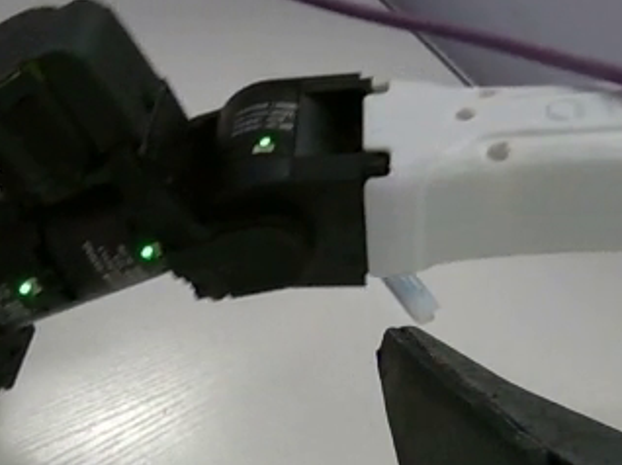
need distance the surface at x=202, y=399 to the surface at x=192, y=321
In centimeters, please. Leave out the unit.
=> 6
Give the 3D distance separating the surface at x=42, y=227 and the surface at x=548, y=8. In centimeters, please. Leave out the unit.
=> 72
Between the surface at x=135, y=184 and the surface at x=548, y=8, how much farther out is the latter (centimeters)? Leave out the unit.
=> 59
